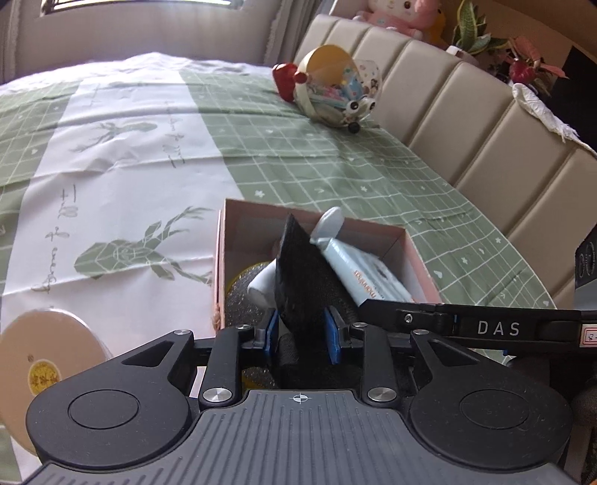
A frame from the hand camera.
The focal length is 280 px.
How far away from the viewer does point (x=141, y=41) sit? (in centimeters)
The depth is 122.3 centimeters.
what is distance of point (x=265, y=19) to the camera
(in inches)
The camera is 58.7 inches from point (x=265, y=19).
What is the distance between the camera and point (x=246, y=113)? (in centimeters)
56.1 centimeters or so.
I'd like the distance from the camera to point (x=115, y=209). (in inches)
10.5 inches or so.
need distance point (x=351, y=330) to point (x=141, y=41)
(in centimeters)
About 204.1 centimeters apart.
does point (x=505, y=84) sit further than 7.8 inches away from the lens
yes
